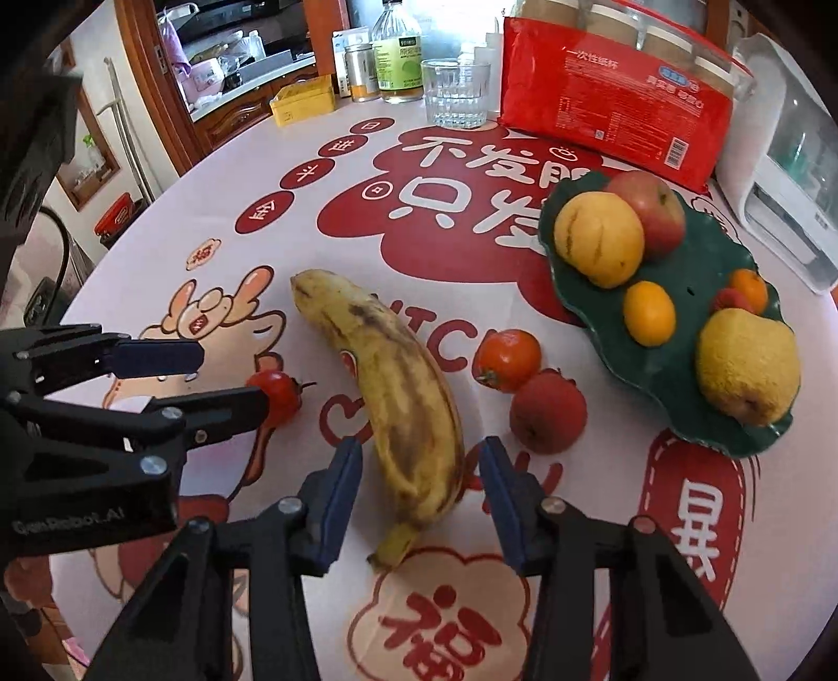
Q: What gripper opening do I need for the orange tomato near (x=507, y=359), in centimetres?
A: 3.0
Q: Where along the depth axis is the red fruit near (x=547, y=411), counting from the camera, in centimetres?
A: 11.5
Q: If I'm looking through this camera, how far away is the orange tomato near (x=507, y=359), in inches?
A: 5.3
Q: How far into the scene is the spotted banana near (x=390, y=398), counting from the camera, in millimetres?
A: 117
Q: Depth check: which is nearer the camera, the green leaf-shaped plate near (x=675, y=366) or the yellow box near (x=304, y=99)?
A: green leaf-shaped plate
